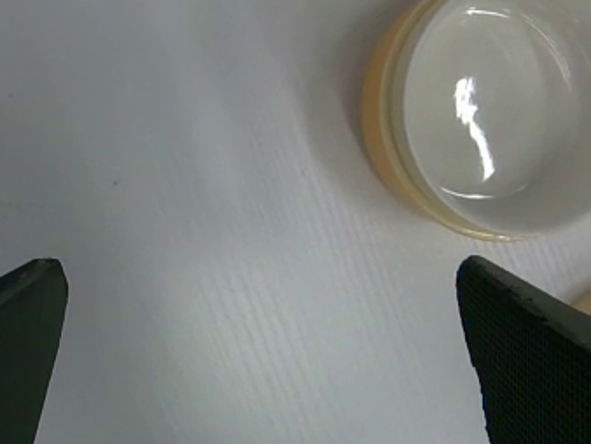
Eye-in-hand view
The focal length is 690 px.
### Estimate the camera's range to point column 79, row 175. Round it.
Looks like 30 centimetres.

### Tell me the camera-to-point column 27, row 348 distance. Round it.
It's about 13 centimetres away.

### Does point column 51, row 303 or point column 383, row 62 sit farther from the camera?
The farther one is point column 383, row 62.

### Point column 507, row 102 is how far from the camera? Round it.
Depth: 32 centimetres.

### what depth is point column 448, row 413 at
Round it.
Close to 35 centimetres.

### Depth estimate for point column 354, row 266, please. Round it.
Point column 354, row 266 sits about 33 centimetres away.

